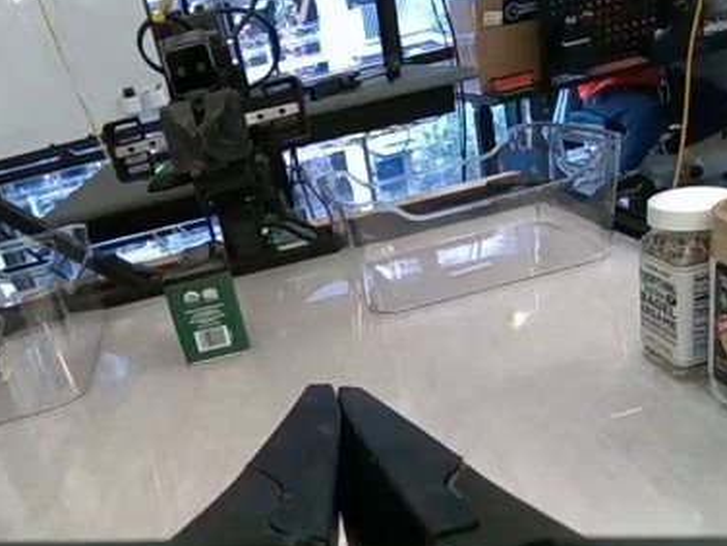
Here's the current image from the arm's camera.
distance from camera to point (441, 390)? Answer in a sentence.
Seen from the camera, point (441, 390) lies at a depth of 42.9 cm.
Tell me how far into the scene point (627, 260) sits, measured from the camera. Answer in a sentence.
Point (627, 260) has a depth from the camera of 58.3 cm.
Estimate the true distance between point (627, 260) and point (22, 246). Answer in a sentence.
distance from point (627, 260) to point (22, 246) is roughly 61.1 cm
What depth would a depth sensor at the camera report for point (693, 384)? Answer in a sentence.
Measured from the camera, point (693, 384) is 39.5 cm away.
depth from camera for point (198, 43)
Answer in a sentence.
Point (198, 43) sits 54.1 cm from the camera.
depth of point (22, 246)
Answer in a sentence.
Point (22, 246) appears at a camera distance of 65.3 cm.
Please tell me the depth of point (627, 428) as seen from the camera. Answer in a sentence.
From the look of it, point (627, 428) is 36.2 cm from the camera.
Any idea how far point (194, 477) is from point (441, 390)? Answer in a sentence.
The real-world distance between point (194, 477) and point (441, 390) is approximately 17.3 cm.
